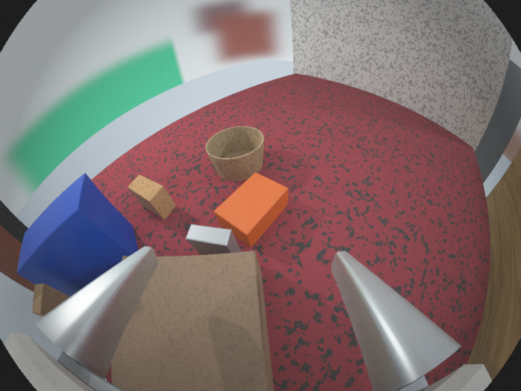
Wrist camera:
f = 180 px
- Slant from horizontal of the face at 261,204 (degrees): 0°
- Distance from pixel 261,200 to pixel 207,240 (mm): 72 mm
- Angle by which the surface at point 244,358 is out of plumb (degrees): 90°
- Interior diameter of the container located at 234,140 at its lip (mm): 76 mm
